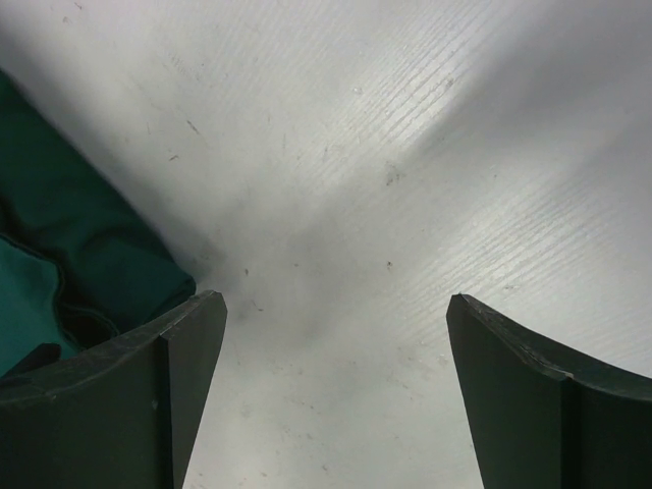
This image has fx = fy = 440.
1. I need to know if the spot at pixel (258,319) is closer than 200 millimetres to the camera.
nope
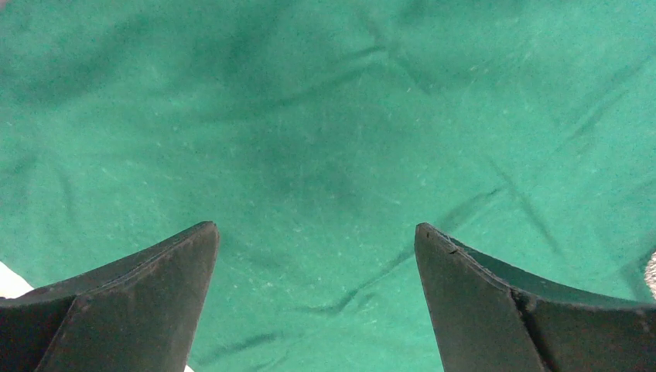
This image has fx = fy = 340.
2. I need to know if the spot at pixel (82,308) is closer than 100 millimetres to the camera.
yep
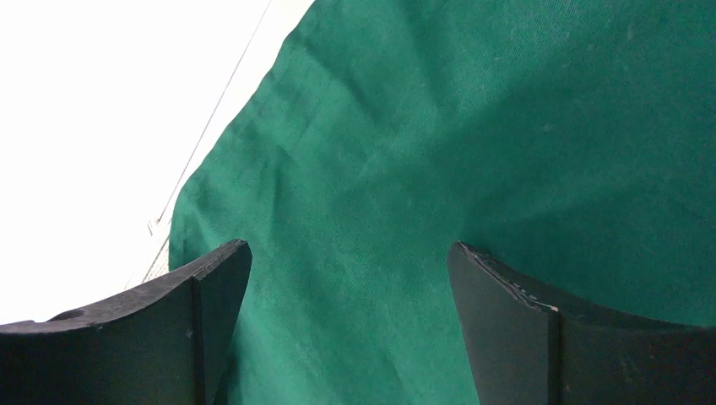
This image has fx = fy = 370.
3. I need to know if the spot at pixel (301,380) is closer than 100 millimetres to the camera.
nope
